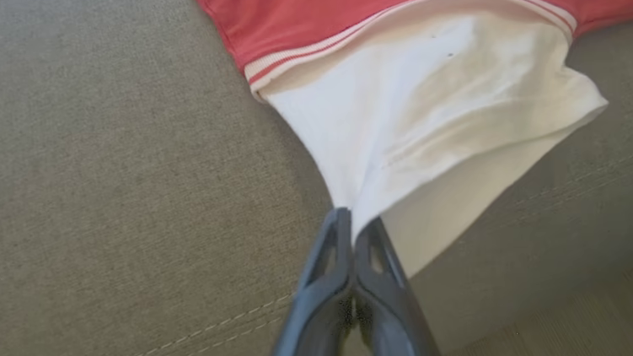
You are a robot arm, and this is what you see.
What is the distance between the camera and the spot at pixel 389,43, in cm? Estimated at 17 cm.
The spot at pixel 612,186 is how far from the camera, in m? Its depth is about 0.19 m.
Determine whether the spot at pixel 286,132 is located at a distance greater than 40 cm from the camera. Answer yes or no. No
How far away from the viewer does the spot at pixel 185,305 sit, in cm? 18 cm, roughly.
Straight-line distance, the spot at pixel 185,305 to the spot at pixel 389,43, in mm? I get 142 mm.
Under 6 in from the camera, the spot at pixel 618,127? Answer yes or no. No
